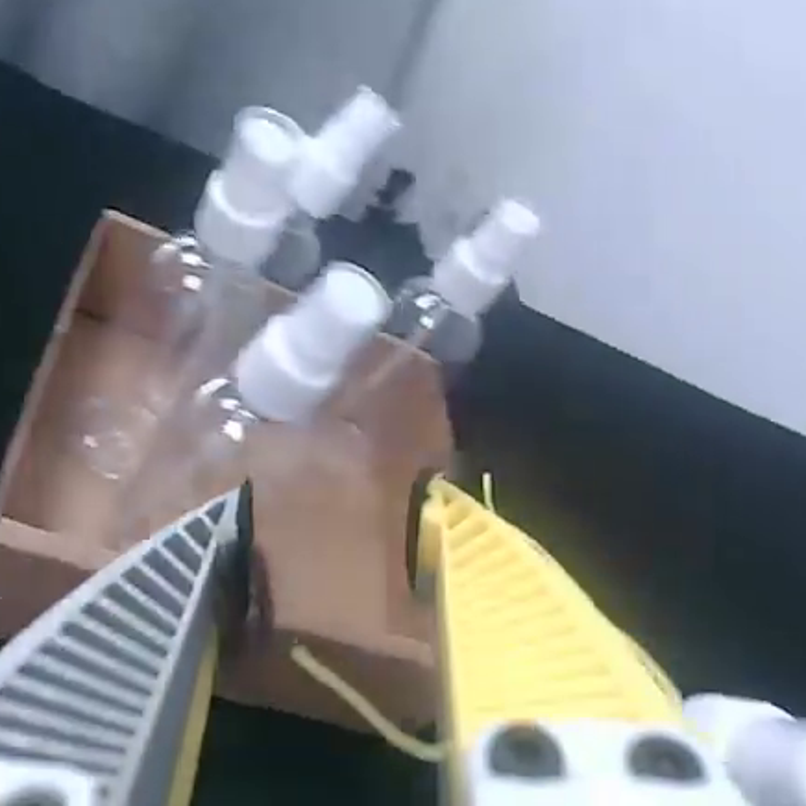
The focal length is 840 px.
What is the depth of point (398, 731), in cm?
29.7
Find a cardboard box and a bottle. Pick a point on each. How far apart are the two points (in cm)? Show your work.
Cardboard box: at (329, 538), depth: about 34.4 cm
Bottle: at (333, 158), depth: about 28.5 cm
Difference in the image plane: about 14.2 cm
Depth difference = 34.4 - 28.5 = 5.9 cm
Total distance = sqrt(difference in the image plane^2 + depth difference^2) = sqrt(14.2^2 + 5.9^2) = 15.4 cm
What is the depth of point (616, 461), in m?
0.50
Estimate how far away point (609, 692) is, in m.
0.08
